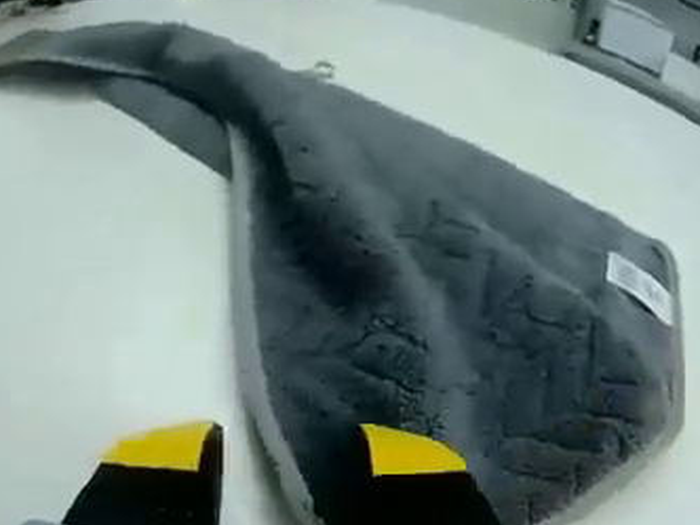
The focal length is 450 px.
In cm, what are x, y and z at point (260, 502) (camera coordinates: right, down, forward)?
(-2.3, 7.1, 11.5)

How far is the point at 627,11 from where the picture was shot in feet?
5.247

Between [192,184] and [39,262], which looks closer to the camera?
[39,262]

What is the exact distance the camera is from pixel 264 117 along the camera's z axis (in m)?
0.247

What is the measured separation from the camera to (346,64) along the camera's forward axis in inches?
18.59

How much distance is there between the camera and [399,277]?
0.171 meters

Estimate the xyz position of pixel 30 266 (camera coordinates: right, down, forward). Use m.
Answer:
(-0.141, 0.005, 0.162)

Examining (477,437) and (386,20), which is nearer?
(477,437)

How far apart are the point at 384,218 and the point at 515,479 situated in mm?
122

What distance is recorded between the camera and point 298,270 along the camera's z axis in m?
0.179

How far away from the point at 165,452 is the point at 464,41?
859mm

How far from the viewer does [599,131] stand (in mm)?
470

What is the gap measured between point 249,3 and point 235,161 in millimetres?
720

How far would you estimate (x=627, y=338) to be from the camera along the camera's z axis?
0.157 meters

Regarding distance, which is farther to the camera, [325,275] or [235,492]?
[325,275]

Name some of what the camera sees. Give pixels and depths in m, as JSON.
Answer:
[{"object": "towel", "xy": [458, 268], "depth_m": 0.192}, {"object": "white label", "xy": [642, 285], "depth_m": 0.219}]

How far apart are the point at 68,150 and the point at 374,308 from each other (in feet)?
0.733

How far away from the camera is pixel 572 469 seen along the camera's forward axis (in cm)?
12.8
